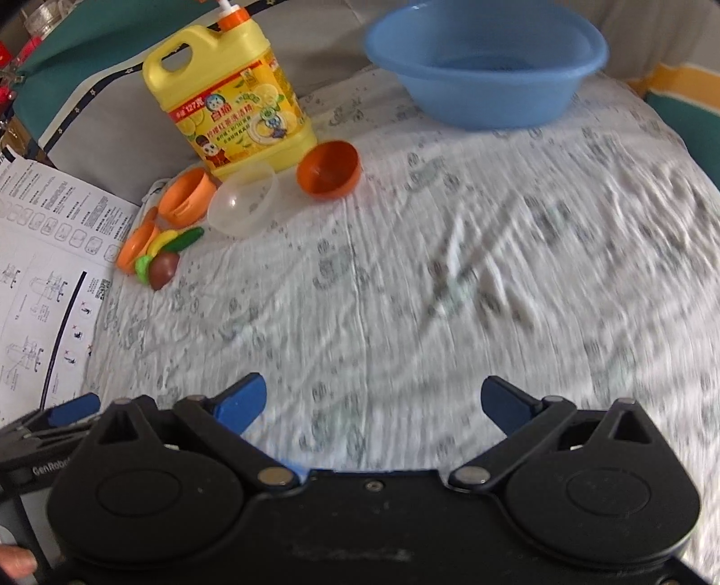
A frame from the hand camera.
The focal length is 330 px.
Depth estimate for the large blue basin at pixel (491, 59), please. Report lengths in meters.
That's 0.369 meters.
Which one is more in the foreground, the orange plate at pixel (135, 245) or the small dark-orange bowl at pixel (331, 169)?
The small dark-orange bowl, by the look of it.
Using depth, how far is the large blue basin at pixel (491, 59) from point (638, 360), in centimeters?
Around 43.3 centimeters.
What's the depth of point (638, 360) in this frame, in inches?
Somewhere near 6.6 inches.
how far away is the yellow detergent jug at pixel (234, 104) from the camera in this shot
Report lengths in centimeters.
30.6 centimeters.
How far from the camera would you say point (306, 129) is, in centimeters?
Close to 37.0 centimeters.
